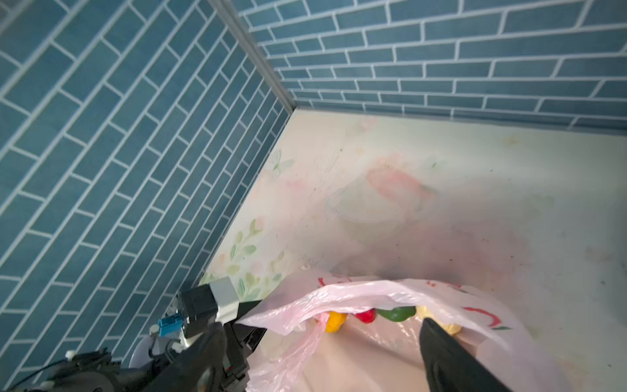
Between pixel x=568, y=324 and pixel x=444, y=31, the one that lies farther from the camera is pixel x=444, y=31.
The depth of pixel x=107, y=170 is 49.9 centimetres.
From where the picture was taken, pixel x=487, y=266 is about 40.3 centimetres away.
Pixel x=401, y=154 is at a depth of 57.4 centimetres.
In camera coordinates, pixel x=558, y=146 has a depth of 43.0 centimetres.
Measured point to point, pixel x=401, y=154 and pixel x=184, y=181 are 60.8 centimetres apart.
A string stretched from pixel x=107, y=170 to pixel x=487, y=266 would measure 81.2 centimetres.
